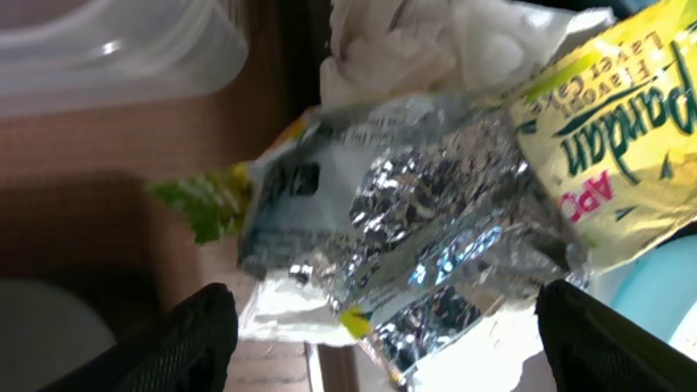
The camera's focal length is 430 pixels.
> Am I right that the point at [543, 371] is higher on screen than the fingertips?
no
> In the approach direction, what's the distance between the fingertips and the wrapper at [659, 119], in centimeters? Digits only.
3.1
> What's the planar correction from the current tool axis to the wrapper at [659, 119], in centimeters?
right: 7.1, up: 3.2
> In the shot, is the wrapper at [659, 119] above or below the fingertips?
above
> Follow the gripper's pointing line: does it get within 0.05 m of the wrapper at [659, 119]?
no
